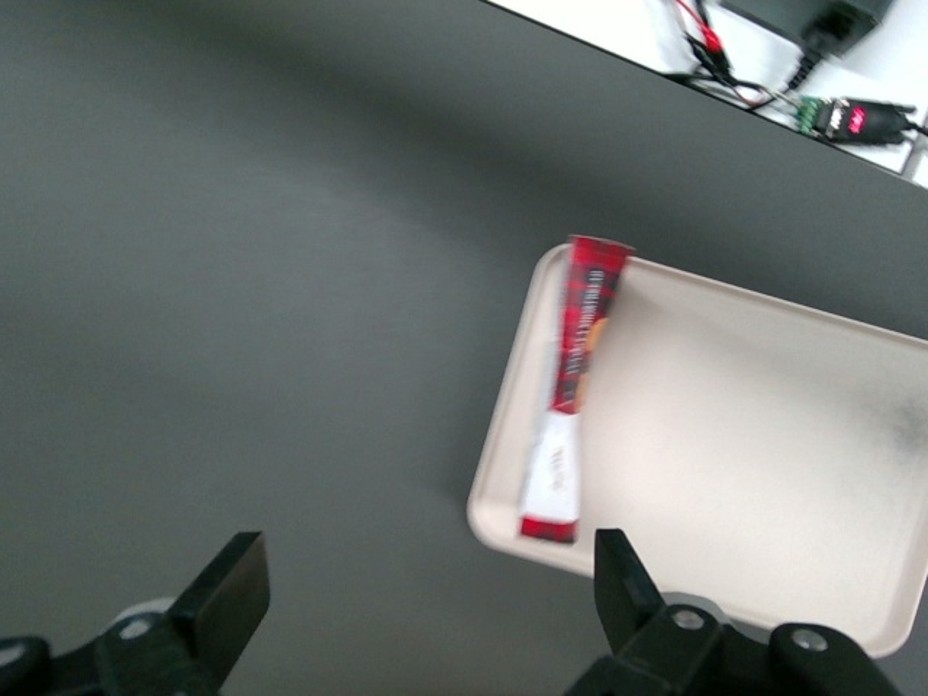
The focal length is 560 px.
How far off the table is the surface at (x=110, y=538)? 0 millimeters
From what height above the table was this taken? 483 millimeters
